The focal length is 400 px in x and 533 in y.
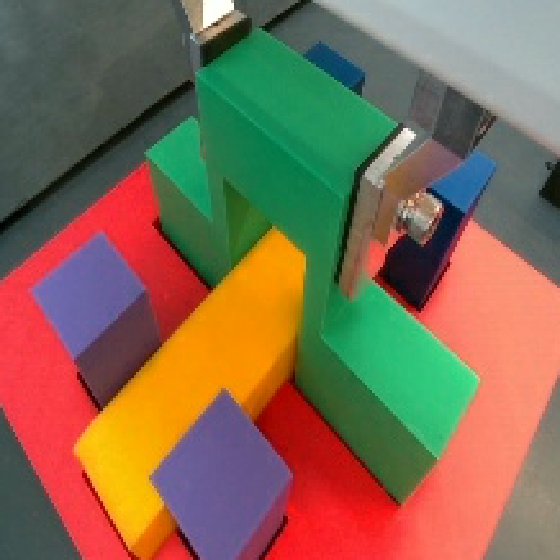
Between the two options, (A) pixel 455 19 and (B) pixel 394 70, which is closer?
(A) pixel 455 19

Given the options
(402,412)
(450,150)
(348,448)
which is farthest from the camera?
(348,448)

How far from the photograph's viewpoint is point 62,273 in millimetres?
142

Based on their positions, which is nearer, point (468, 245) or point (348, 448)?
point (348, 448)

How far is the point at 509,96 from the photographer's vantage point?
63 mm

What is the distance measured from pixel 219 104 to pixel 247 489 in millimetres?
92

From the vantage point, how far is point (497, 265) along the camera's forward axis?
22.5cm

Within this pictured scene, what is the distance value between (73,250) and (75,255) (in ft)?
0.248

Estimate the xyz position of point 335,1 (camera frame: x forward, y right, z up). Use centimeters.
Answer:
(7.6, 1.0, 3.9)

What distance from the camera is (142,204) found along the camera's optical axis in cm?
22.9

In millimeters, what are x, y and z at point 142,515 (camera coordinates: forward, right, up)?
(132, -46, -59)

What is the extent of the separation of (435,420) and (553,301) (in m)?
0.120

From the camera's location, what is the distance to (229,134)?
0.138m

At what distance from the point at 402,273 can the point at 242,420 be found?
0.376ft

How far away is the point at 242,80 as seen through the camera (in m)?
0.135

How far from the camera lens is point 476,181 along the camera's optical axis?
0.174 m

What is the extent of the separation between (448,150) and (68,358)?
0.569 feet

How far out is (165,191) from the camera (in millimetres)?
204

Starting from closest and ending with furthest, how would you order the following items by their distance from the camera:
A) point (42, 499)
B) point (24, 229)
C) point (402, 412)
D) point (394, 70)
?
point (402, 412) → point (42, 499) → point (24, 229) → point (394, 70)

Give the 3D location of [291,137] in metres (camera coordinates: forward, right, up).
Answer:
(0.123, 0.003, 0.032)

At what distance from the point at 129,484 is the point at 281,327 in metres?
0.072

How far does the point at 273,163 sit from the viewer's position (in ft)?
0.417

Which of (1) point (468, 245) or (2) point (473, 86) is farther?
(1) point (468, 245)
